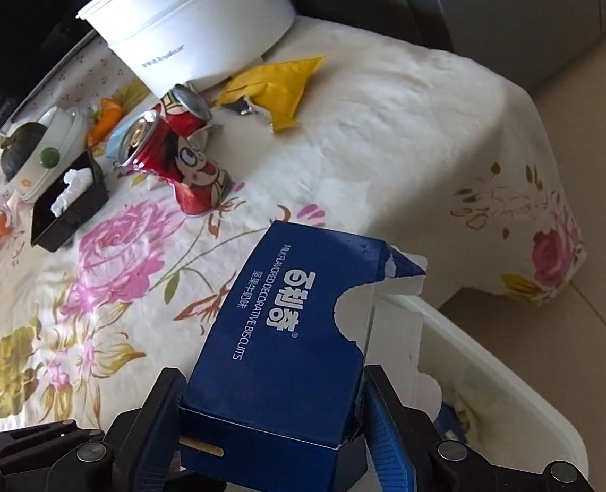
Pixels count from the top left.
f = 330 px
**Give me the range from the camera to the spot at column 503, row 10. I need it in meters.**
0.414 m

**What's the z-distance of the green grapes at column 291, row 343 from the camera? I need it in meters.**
not in this picture

**Judging by depth only, is the spot at column 204, row 83 nearer to the viewer than the spot at column 83, row 300?**
no

**Give a pixel on a torn blue biscuit box, and its distance along the optical axis in meters.**
column 288, row 336, 0.109 m

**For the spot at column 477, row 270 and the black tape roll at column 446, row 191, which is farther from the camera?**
no black tape roll in view

